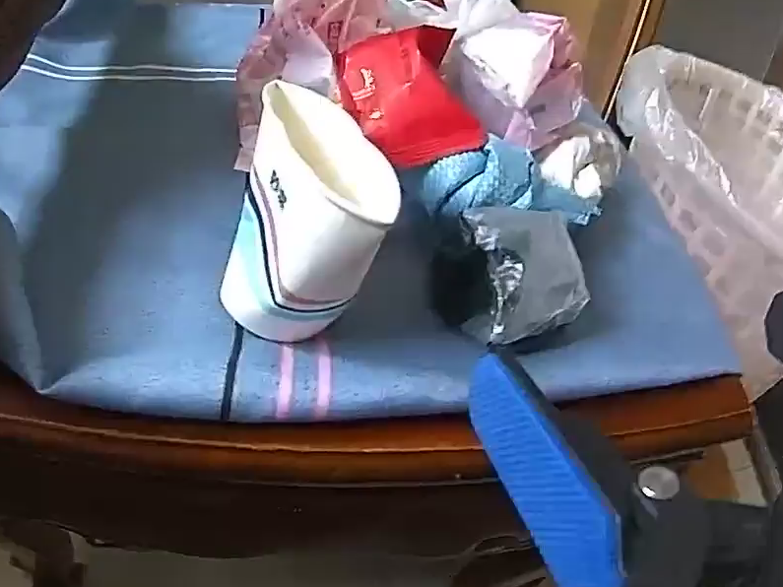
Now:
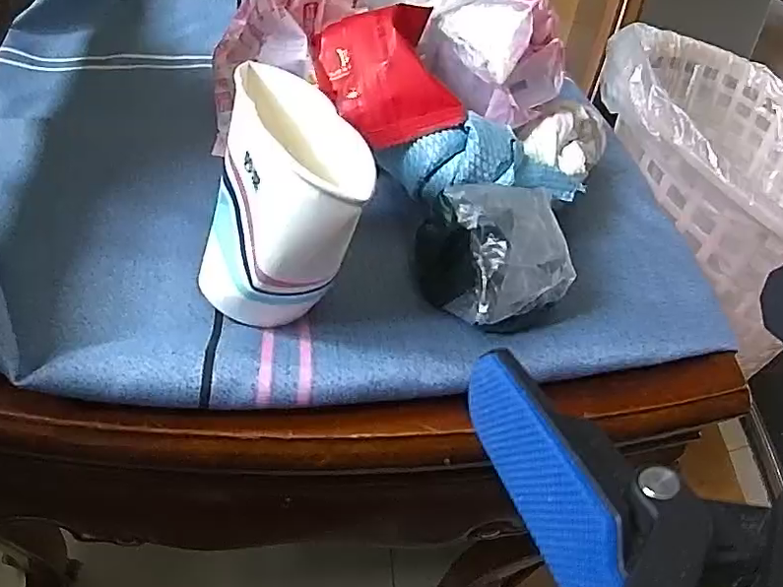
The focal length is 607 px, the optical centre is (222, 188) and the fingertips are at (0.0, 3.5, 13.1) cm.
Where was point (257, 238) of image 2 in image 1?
[281, 255]
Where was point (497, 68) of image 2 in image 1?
[518, 91]
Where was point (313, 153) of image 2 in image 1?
[338, 173]
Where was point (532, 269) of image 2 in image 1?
[546, 291]
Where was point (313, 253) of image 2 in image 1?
[336, 272]
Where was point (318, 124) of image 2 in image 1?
[342, 144]
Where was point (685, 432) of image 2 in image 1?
[689, 453]
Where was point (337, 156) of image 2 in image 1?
[361, 176]
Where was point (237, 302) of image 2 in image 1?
[259, 317]
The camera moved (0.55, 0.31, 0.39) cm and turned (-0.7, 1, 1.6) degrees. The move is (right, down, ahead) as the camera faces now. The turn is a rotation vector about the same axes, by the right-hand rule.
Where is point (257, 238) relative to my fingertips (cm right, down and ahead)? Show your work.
Match in image 1: (281, 255)
Lens distortion: small
With the camera's turn undone = (281, 255) rotated by (0.7, -1, -1.6) degrees = (272, 246)
Disparity in x = 272 - 257 = 15 px
Pixels from centre = 272 - 222 = 50 px
Depth = (focal length · move right - pixels from centre · move ahead) / disparity = (607 · 0.55 - 50 · 0.39) / 15 = (333.85 - 19.5) / 15 = 314.35 / 15 = 21.0 cm
Right of the camera = (x - centre x) · depth / focal length = (257 - 222) · 21.0 / 607 = 1.2 cm
Down from the camera = (y - centre y) · depth / focal length = (238 - 188) · 21.0 / 607 = 1.7 cm
From the fingertips = (right, down, depth) - fingertips = (1.2, 1.7, 21.0) - (0.0, 3.5, 13.1) = (1.2, -1.8, 7.9) cm
Is that point where the fingertips would close? no
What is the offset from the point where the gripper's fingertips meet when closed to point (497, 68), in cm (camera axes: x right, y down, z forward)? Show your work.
Match in image 1: (518, 91)
Lens distortion: too large to triangulate
Depth ≈ 26.4 cm
Right of the camera ≈ 13.2 cm
Down from the camera ≈ -5.7 cm
From the fingertips = (right, down, depth) - fingertips = (13.2, -5.7, 26.4) - (0.0, 3.5, 13.1) = (13.2, -9.2, 13.3) cm
Is that point where the fingertips would close? no
